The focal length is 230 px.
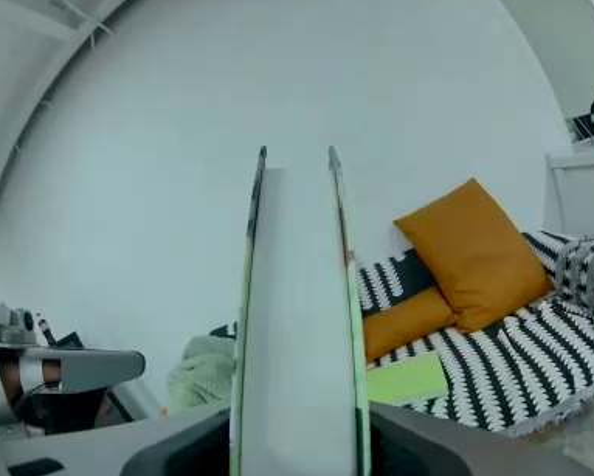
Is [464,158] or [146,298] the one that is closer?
[464,158]

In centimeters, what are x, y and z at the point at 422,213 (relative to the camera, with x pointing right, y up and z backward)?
(49.4, 11.1, -87.3)

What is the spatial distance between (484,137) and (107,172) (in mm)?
1934

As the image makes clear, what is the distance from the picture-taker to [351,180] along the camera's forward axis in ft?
3.217

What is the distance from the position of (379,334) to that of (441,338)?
224mm

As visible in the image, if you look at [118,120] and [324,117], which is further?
[118,120]

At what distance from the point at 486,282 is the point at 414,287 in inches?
10.94

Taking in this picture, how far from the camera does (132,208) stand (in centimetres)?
115.7

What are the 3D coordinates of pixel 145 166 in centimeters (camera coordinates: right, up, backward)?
(-79.1, 40.1, -111.8)

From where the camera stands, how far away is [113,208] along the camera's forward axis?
1.179 m

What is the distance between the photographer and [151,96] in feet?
3.530

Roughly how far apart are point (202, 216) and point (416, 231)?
0.949 m

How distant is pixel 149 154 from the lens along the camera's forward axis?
110.5 centimetres

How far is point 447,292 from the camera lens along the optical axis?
73.6cm

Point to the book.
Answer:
(297, 351)

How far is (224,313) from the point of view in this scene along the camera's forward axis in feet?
3.713

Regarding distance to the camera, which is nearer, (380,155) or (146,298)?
(380,155)

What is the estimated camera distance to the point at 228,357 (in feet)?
3.041
